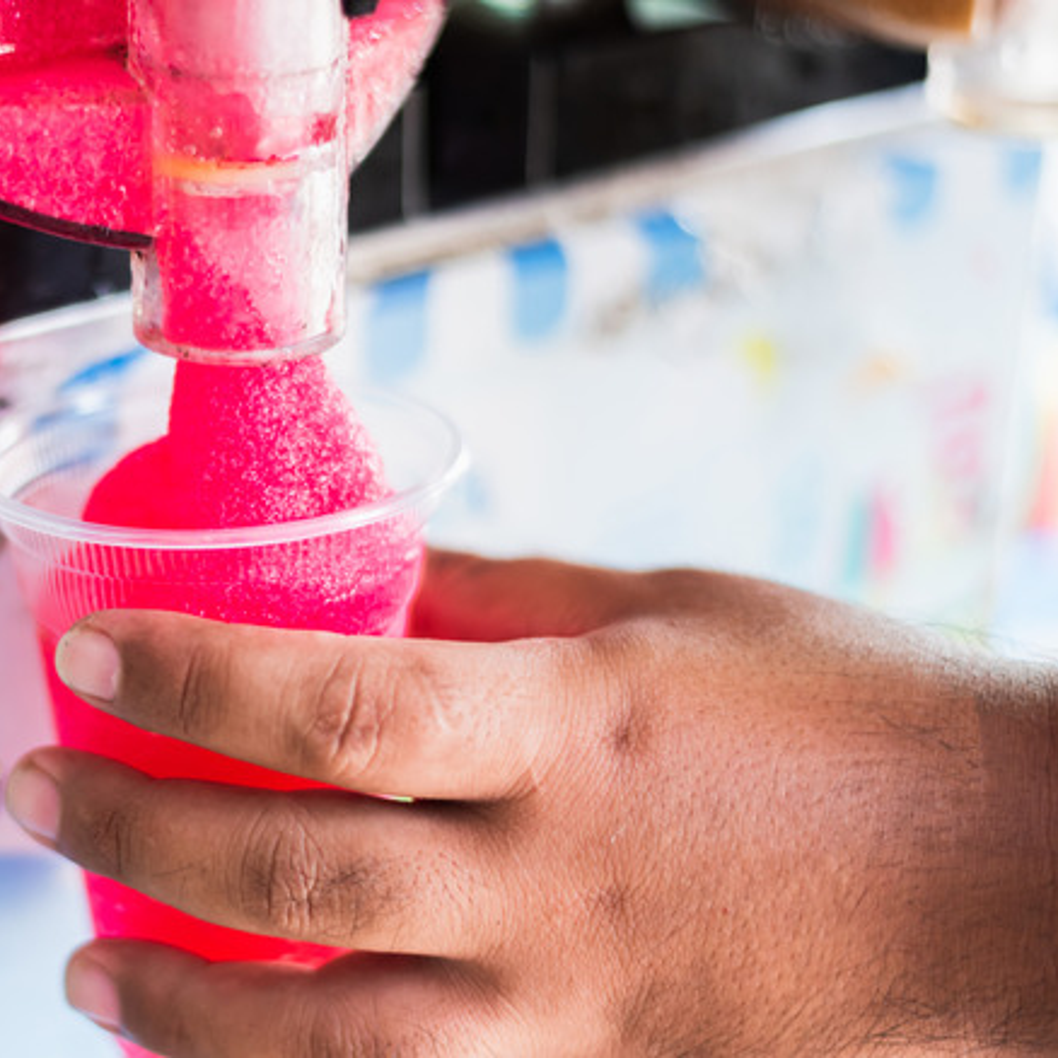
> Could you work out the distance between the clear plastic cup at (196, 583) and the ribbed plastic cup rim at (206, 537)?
1.5 cm.
